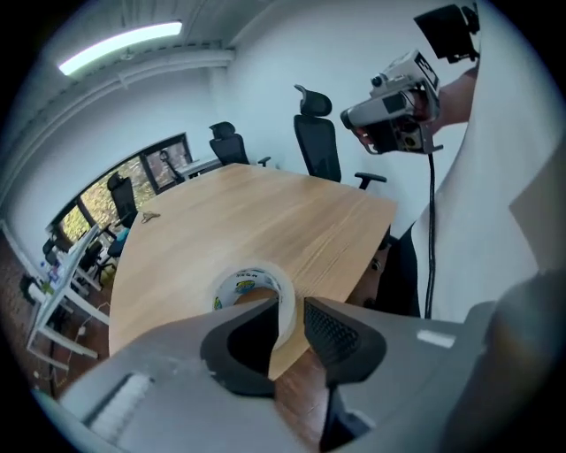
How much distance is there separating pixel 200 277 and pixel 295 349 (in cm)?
18.6

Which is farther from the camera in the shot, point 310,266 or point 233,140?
point 233,140

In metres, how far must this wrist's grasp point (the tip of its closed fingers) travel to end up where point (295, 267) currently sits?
0.097

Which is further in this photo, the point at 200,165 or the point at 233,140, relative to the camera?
the point at 200,165

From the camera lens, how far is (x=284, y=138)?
141.9cm

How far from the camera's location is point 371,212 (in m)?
0.303

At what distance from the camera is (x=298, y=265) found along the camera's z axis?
20.8 centimetres

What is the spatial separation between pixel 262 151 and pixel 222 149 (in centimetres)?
64.8

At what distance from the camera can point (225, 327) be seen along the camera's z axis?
0.185 ft

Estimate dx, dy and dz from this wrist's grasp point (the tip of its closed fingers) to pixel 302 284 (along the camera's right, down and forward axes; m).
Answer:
(0.016, 0.027, 0.072)

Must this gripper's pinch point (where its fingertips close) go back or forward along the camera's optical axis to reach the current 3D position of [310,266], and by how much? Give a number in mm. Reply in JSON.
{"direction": "forward", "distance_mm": 95}

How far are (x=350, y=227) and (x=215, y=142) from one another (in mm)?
1620

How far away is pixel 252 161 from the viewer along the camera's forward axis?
6.506 ft

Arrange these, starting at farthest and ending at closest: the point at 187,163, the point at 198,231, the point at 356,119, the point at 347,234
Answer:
the point at 187,163 > the point at 198,231 > the point at 347,234 > the point at 356,119

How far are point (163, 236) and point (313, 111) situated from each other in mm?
875

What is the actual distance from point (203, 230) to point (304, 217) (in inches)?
10.04

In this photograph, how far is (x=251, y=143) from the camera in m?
1.787

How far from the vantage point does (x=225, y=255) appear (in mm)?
237

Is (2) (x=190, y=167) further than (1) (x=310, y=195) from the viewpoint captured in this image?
Yes

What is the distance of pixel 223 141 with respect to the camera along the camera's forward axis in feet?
3.861

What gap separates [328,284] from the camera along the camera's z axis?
0.178m

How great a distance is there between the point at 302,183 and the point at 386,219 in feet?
1.015

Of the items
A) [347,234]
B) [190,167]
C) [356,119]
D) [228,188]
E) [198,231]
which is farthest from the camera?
[190,167]

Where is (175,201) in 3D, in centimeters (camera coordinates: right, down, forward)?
(-53.0, -13.2, 52.9)

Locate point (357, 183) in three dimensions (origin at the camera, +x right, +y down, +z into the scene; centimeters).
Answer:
(67.0, -42.1, 112.4)

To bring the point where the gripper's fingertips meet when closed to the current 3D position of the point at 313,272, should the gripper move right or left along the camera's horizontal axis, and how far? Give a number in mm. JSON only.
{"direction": "right", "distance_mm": 34}

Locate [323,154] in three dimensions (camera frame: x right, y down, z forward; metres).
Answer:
(0.213, -0.425, 0.691)
